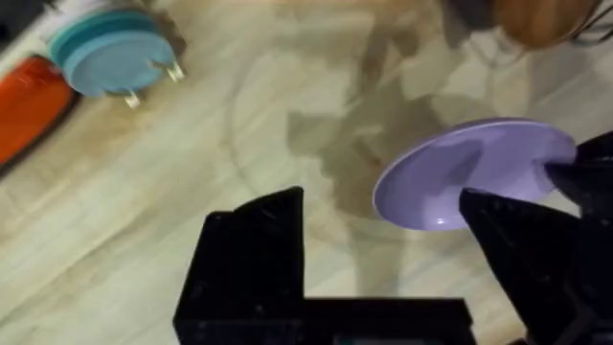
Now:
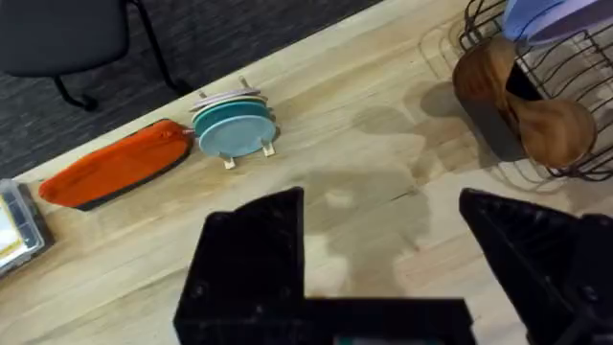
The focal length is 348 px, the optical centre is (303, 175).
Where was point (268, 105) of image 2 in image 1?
[157, 7]
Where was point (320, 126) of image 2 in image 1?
[235, 25]
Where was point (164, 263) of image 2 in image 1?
[98, 227]
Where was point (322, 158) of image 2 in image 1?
[247, 69]
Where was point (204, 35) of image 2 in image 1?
out of view
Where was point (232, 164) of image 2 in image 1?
[136, 100]
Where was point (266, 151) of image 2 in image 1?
[173, 75]
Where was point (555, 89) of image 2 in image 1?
out of view
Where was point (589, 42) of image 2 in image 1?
out of view
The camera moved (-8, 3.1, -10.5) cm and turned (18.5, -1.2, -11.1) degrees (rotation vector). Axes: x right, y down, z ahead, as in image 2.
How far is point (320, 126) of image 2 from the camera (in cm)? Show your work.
Same point in image 1: (235, 25)
Lens distortion: small
Corrected for the turn = (235, 25) rotated by (-18.5, 1.2, 11.1) degrees = (265, 137)
Disparity in x = 265 − 320 = -55 px
Pixels from centre = 265 − 303 = -38 px
Depth = (focal length × move right − pixels from centre × move ahead) ÷ disparity = (348 × (-8) − (-38) × (-10.5)) ÷ (-55) = (-2784 − 399) ÷ (-55) = -3183 ÷ (-55) = 57.9 cm
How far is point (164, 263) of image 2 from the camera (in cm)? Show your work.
Same point in image 1: (98, 227)
Lens distortion: small
Corrected for the turn = (98, 227) rotated by (-18.5, 1.2, 11.1) degrees = (72, 305)
Disparity in x = 72 − 164 = -92 px
Pixels from centre = 72 − 303 = -231 px
Depth = (focal length × move right − pixels from centre × move ahead) ÷ disparity = (348 × (-8) − (-231) × (-10.5)) ÷ (-92) = (-2784 − 2425.5) ÷ (-92) = -5209.5 ÷ (-92) = 56.6 cm
